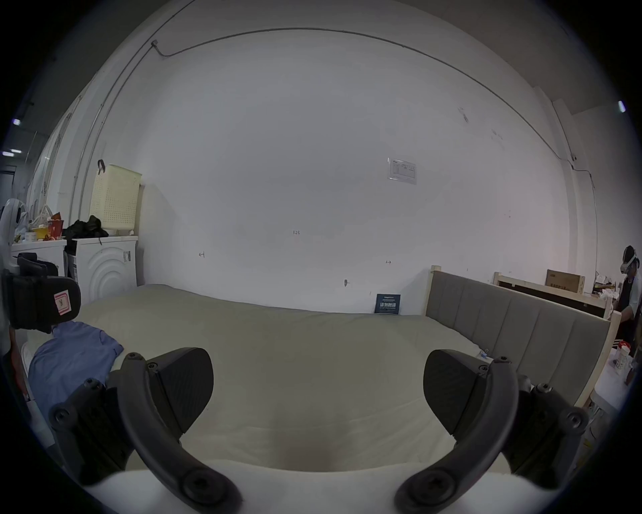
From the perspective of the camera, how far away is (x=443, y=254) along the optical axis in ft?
3.906

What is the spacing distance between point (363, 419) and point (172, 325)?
31.80 inches

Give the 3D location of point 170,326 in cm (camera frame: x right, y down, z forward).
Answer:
(-64.7, 29.6, 61.2)

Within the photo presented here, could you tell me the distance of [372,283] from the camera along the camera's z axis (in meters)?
1.185

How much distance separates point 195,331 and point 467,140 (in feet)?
7.545

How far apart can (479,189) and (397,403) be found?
5.525ft

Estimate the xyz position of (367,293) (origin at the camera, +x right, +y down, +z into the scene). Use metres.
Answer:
(0.303, 0.233, 1.188)

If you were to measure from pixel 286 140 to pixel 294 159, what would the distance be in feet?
0.529

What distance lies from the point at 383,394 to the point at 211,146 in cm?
165.7

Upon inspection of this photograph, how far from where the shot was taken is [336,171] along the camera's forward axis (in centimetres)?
112.7

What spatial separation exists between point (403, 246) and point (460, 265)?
54.8 cm

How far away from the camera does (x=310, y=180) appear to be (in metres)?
1.124

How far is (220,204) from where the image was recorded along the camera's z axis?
3.627ft

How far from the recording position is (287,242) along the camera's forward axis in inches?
44.99

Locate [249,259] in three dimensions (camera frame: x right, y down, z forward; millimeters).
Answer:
(-446, 13, 1138)

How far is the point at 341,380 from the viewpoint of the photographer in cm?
49.5

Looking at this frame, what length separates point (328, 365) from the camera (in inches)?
22.70

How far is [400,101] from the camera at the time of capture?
109.5 centimetres
